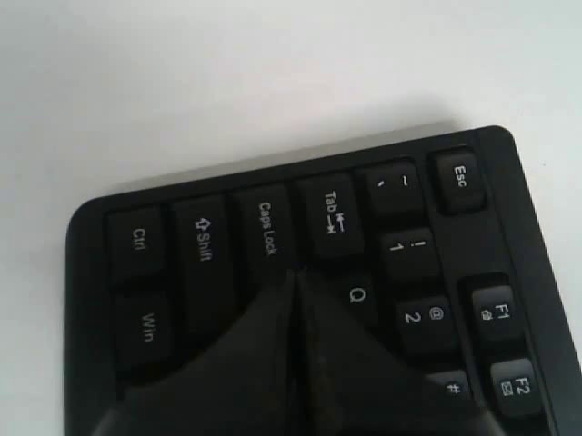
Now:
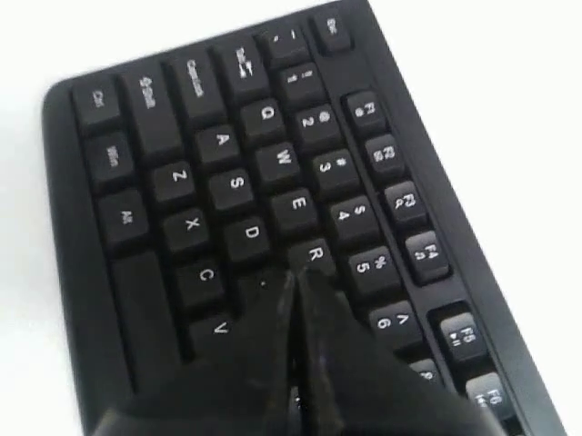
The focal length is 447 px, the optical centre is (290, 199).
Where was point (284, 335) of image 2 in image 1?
on the gripper
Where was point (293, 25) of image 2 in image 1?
[407, 166]
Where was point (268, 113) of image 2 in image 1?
[361, 294]
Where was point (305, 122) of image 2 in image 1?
[410, 315]
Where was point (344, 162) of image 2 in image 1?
[461, 387]
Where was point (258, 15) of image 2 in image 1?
[353, 124]
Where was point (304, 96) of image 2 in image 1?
[412, 275]
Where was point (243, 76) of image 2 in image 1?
[330, 232]
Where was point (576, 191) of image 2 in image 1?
out of view
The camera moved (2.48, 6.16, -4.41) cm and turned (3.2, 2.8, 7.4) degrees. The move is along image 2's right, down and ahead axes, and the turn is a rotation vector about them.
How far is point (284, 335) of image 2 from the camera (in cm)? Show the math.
In image 1: it moves with the camera, so can't triangulate
Estimated depth: about 8.1 cm
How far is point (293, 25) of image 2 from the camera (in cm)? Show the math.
In image 1: (407, 166)
Lens distortion: small
With the camera's turn undone = (407, 166) rotated by (-3.2, -2.8, -7.4) degrees = (380, 178)
Shift in y = 178 - 25 = 153 px
Pixels from centre = 178 - 199 = -21 px
Depth = (focal length * move down - pixels from centre * move ahead) / shift = (447 * 6.16 - (-21) * (-4.41)) / 153 = (2753.52 - 92.61) / 153 = 2660.91 / 153 = 17.4 cm
